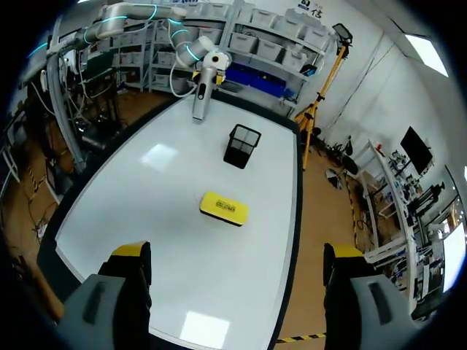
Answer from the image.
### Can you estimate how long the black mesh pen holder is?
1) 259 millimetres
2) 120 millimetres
2)

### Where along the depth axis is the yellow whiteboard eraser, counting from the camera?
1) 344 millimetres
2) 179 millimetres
1)

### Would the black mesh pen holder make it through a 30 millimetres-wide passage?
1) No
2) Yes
1)

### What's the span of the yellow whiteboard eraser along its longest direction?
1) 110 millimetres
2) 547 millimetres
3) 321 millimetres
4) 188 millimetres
1)

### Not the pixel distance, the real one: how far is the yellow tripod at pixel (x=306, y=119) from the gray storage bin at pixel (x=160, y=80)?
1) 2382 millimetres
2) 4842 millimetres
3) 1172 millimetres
1)

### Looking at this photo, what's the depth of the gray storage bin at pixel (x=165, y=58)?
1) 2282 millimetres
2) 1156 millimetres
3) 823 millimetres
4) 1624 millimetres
4)

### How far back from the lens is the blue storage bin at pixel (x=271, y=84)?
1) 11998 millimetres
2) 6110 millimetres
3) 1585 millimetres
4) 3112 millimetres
3)

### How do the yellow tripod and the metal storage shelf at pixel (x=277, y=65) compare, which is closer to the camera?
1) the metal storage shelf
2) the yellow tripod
1)

